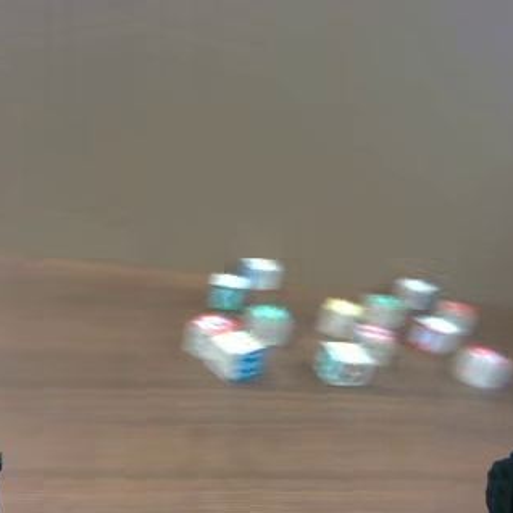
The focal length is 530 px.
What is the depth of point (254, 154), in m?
0.59
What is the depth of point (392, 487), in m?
0.38
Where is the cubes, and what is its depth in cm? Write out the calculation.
Position in the image: (347, 362)
Opposite edges: (315, 363), (376, 363)
Size in pixels = 376 - 315 = 61 px
Actual size ≈ 5.7 cm
Distance = focal length · actual size / size in pixels = 530 · 5.7 / 61 = 49.5 cm
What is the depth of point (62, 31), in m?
0.50
